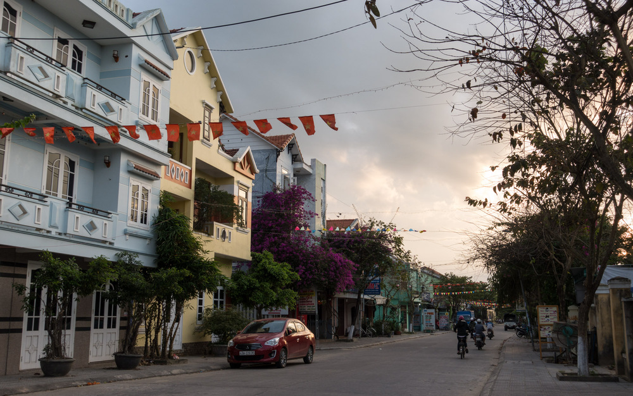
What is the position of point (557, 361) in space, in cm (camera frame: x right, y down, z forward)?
(879, 596, 2033)

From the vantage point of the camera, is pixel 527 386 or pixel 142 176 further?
pixel 142 176

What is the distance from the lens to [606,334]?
1864cm

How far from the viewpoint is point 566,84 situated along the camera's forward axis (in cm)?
1001

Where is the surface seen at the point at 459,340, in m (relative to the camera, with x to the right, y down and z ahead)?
(6.11, 6.11, 23.91)

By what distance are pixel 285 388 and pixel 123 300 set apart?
6.30 metres

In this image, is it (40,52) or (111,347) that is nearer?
(40,52)

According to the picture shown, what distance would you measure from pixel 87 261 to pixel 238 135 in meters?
19.8

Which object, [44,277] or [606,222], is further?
[606,222]

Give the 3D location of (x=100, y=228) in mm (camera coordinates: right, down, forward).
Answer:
(-6224, 884, 16078)

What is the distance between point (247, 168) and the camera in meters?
26.6

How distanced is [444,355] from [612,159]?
17196mm

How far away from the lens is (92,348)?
17078mm

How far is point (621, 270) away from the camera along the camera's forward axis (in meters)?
16.3

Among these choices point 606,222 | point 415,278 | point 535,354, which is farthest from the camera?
point 415,278

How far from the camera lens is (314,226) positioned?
127ft

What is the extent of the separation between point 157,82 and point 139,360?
9.29 metres

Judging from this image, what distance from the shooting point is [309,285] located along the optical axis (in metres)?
32.0

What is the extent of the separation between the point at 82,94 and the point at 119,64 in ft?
8.84

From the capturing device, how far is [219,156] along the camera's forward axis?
2423cm

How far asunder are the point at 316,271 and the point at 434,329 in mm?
40955

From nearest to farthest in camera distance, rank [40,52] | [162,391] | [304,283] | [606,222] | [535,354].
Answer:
[162,391]
[40,52]
[606,222]
[535,354]
[304,283]

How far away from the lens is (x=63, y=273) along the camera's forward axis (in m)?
13.4
